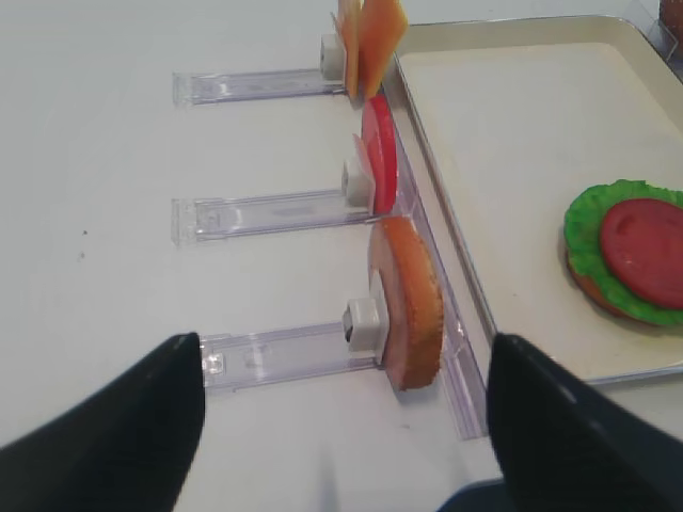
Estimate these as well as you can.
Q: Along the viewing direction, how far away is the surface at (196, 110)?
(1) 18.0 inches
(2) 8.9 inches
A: 1
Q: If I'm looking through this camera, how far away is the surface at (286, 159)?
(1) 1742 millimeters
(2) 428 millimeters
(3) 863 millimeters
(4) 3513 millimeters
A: 2
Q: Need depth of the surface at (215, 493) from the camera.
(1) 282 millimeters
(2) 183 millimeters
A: 1
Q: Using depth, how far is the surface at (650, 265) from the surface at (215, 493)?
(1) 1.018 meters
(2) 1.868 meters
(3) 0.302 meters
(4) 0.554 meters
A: 3
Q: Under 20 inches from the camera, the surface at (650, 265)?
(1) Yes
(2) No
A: 1
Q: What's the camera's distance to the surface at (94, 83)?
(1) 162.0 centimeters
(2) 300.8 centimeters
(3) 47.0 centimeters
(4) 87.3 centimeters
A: 3
